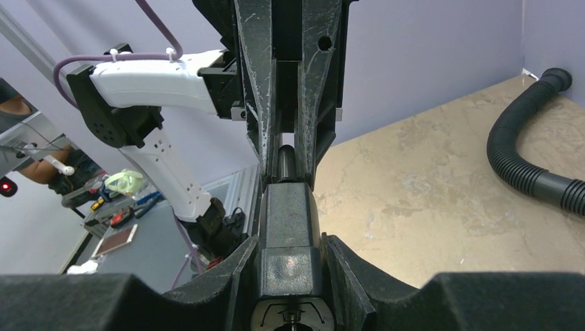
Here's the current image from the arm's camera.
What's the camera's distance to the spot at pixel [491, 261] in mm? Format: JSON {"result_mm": 438}
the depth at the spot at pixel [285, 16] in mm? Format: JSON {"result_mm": 165}
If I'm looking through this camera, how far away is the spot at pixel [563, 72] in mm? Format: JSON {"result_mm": 587}
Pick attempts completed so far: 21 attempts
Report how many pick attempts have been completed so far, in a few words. 21 attempts
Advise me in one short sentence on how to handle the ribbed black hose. Grasp it gently around its ribbed body and avoid kinking or crushing it.
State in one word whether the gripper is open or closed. Closed
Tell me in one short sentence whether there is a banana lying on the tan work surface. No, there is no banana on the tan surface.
